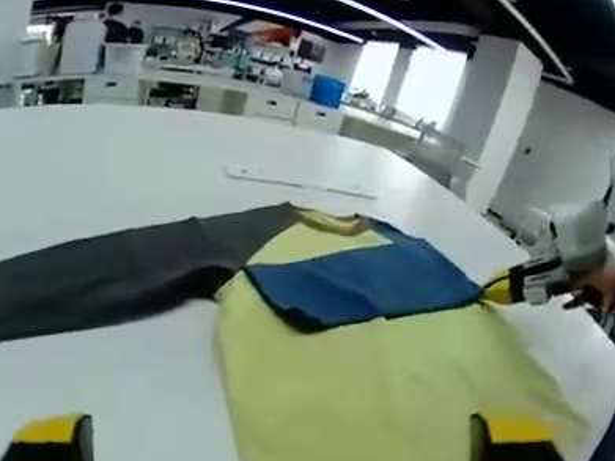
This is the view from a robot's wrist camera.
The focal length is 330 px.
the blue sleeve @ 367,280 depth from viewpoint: 13.7 inches
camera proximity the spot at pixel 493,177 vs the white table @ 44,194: the white table @ 44,194
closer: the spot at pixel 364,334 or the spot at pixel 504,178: the spot at pixel 364,334
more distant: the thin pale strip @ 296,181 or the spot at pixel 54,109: the spot at pixel 54,109
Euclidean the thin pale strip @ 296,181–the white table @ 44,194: 16.1 inches
